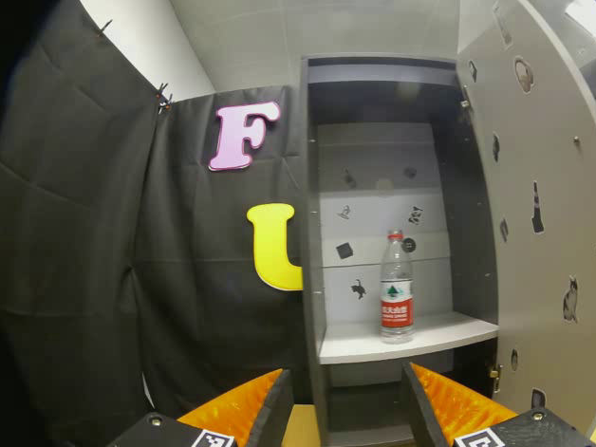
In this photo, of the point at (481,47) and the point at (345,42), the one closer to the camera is the point at (481,47).
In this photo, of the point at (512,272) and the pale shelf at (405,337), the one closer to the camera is the point at (512,272).
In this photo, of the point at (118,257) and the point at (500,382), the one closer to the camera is the point at (500,382).
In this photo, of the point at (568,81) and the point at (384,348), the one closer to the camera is the point at (568,81).
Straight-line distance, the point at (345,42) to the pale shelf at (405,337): 2657 millimetres.
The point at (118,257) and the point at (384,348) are 1002 millimetres apart.
